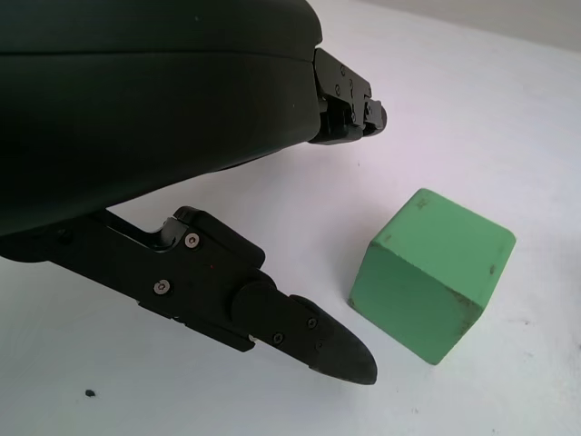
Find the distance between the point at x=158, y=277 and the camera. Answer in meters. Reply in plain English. 0.075m, roughly.
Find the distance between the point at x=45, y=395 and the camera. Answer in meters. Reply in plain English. 0.143m, roughly.
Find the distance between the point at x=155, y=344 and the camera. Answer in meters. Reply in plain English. 0.157m, roughly.
